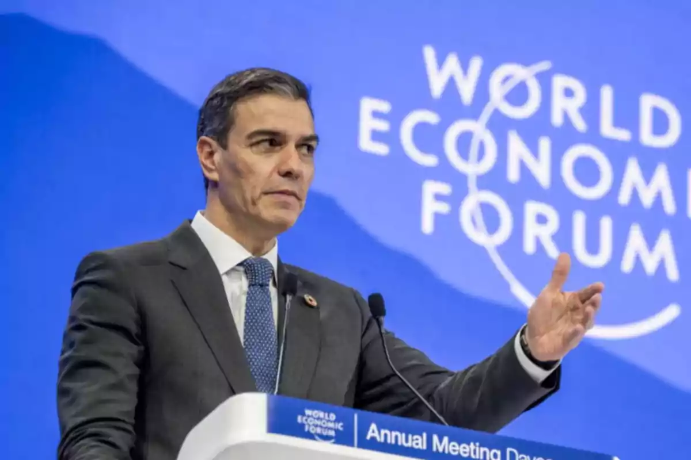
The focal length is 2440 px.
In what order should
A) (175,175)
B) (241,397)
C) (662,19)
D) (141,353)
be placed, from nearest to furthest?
(241,397)
(141,353)
(175,175)
(662,19)

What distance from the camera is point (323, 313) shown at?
17.1 ft

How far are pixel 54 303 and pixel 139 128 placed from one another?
607 mm

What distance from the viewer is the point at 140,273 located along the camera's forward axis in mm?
4879

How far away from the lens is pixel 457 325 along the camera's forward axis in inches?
273

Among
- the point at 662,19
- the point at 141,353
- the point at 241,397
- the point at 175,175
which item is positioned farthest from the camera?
the point at 662,19

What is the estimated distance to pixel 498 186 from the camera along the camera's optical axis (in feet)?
23.5

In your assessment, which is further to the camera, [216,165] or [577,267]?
[577,267]

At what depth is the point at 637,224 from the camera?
7.43 metres

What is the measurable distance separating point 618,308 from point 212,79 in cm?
148

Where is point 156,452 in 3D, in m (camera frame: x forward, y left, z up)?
(4.52, 0.35, -0.41)

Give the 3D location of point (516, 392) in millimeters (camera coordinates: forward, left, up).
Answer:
(4746, -331, -316)

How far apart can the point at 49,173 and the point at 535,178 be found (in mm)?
1687

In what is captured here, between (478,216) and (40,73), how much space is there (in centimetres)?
144

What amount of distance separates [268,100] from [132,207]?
3.46ft

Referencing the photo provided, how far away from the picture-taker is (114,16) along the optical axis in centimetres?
656

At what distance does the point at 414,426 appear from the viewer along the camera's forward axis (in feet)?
11.1

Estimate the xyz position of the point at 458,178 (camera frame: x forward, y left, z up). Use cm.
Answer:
(707, -33, 15)

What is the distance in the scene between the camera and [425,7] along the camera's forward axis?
24.2ft

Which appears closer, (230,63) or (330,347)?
(330,347)

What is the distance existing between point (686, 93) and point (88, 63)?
7.60 ft

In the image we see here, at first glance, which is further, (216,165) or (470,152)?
(470,152)

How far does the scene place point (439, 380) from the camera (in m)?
5.23
